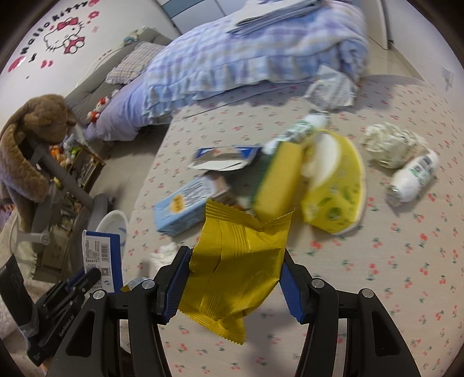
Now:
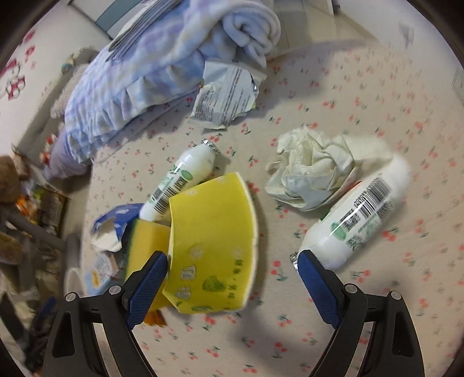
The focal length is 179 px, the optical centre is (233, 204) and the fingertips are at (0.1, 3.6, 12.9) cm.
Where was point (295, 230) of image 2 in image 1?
[380, 181]
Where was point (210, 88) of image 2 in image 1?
[322, 83]
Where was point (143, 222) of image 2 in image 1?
[291, 144]
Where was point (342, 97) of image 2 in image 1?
[401, 115]
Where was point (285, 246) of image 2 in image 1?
[376, 189]
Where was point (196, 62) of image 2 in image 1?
[311, 62]
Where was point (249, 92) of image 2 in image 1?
[348, 94]
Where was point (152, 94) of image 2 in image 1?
[272, 71]
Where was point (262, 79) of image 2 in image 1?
[357, 88]
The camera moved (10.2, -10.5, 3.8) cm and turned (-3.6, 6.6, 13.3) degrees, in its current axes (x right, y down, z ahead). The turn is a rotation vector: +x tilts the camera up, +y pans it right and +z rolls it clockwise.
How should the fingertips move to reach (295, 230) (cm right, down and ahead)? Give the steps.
Match in image 1: (380, 181)
Lens distortion: too large to triangulate
Depth by eye: about 15.0 cm
Right of the camera: about 5.4 cm
Down from the camera: about 2.3 cm
From the fingertips = (right, down, depth) - fingertips = (5.4, 2.3, 15.0) - (0.1, 3.6, 12.9) = (5.3, -1.3, 2.1) cm
Would closing now pinch that exact spot? no
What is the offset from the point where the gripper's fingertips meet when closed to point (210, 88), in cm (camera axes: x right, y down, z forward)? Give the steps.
Match in image 1: (322, 83)
Lens distortion: too large to triangulate
Depth by eye: about 18.5 cm
Right of the camera: about -2.9 cm
Down from the camera: about -14.1 cm
From the fingertips = (right, down, depth) - fingertips = (-2.9, -14.1, 18.5) - (0.1, 3.6, 12.9) = (-3.0, -17.7, 5.6) cm
Would closing now pinch that exact spot? no
